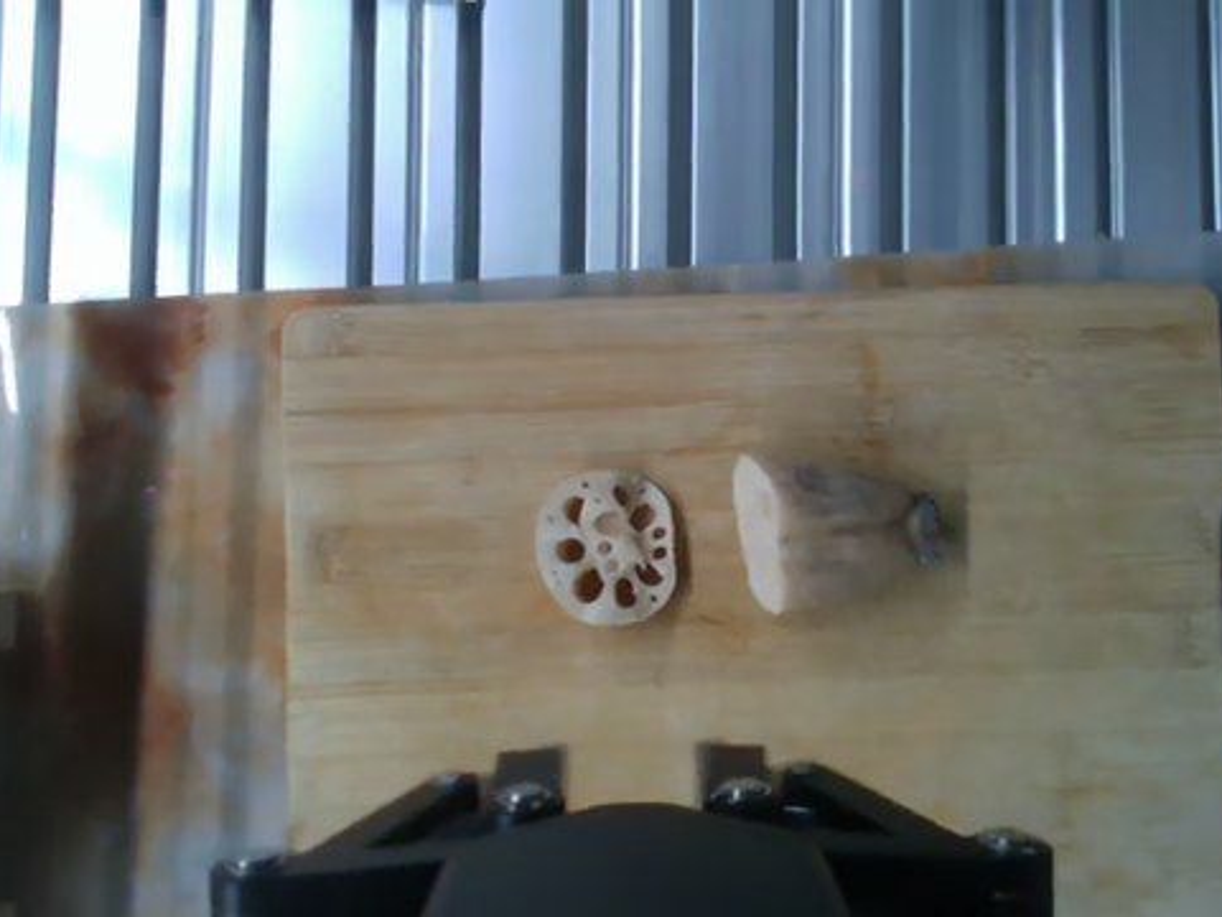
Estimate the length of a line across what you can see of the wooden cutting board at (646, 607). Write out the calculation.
Actual size ≈ 32.8 cm
Opposite edges: (289, 612), (1218, 599)
Size in the image = √((1218 − 289)² + (612 − 599)²) = 929 px
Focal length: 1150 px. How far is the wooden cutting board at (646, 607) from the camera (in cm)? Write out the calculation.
Depth = focal length × actual size ÷ size in the image = 1150 × 32.8 ÷ 929 = 40.6 cm
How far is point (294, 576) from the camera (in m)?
0.41
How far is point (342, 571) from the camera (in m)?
0.41
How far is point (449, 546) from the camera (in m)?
0.41
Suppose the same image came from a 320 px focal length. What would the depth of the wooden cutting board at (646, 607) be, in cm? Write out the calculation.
Depth = focal length × actual size ÷ size in the image = 320 × 32.8 ÷ 929 = 11.3 cm
